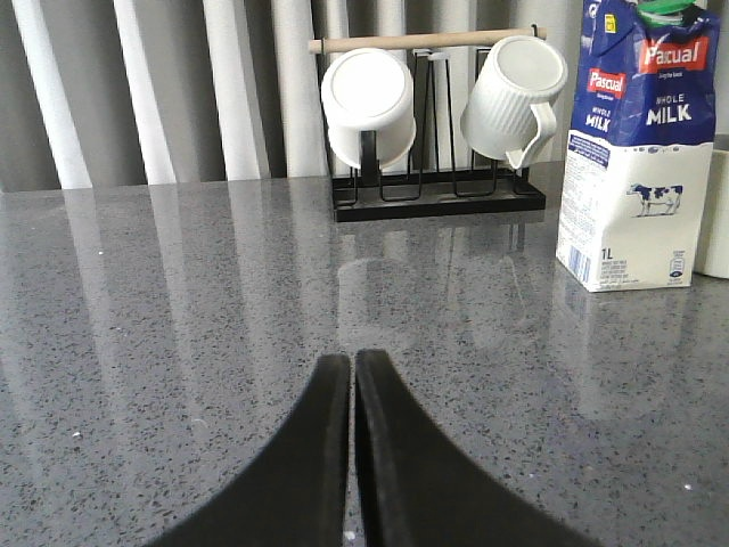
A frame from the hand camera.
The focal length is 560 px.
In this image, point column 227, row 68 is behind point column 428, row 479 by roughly 0.634 meters.
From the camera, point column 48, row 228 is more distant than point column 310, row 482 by 0.550 meters.
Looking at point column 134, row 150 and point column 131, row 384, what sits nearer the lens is point column 131, row 384.
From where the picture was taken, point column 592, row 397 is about 0.302 meters away.
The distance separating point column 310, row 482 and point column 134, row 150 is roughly 0.794 meters.
